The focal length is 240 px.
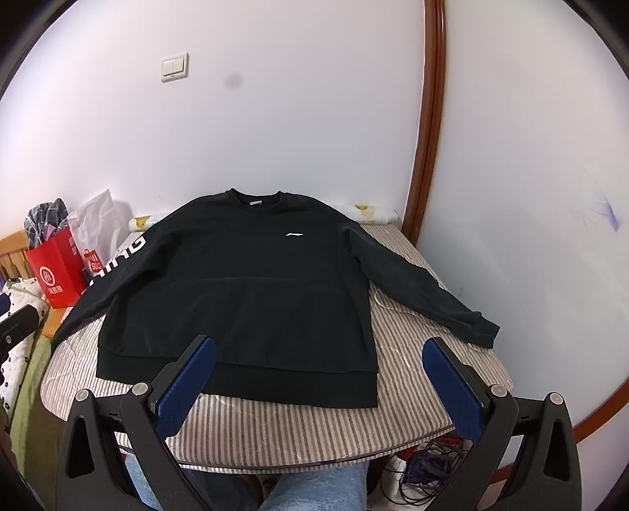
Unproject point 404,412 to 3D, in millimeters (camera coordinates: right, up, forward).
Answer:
(129, -211, 291)

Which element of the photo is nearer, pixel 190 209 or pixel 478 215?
pixel 478 215

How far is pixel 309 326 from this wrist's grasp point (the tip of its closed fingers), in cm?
27.6

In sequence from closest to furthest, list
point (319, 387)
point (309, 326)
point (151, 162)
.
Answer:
point (319, 387)
point (309, 326)
point (151, 162)

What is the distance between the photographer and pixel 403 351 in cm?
37.5

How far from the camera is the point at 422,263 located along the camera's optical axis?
2.064 ft

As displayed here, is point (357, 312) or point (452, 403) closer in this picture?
point (452, 403)

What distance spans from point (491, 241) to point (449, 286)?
230mm

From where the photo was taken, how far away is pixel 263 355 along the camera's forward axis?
0.34 metres

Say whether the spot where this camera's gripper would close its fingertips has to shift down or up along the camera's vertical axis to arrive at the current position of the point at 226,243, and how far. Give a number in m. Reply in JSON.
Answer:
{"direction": "up", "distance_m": 0.103}

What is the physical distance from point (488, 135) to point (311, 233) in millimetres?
554

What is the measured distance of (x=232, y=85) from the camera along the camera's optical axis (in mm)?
489

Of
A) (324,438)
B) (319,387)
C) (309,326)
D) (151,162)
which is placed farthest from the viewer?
(151,162)

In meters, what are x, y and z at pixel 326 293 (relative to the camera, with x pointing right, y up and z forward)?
(0.018, -0.048, 0.468)

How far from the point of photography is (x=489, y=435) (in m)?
0.04

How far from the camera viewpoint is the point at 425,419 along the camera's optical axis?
0.921 feet

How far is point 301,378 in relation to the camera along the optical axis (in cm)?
32.3

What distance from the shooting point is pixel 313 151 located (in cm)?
67.1

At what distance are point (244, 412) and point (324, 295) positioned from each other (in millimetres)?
263

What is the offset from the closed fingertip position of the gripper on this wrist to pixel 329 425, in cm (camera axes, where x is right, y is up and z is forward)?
(1.6, -17.5, 14.7)

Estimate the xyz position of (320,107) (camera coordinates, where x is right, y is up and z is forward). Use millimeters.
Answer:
(12, 452, 574)

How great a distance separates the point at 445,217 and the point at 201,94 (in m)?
0.81

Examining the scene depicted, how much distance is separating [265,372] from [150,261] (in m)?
0.39

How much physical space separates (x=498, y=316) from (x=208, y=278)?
2.278ft

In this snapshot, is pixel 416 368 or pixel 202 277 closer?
pixel 416 368

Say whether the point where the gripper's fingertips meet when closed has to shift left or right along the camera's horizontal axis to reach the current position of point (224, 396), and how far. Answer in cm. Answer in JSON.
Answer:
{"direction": "left", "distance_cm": 13.1}

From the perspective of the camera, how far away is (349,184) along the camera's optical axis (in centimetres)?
75.7
